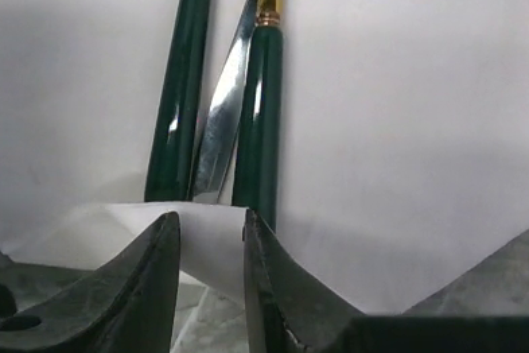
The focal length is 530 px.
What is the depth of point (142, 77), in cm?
18.1
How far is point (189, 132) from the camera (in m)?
0.173
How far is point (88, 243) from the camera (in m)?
0.180
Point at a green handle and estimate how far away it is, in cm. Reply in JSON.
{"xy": [168, 175], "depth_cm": 17.4}
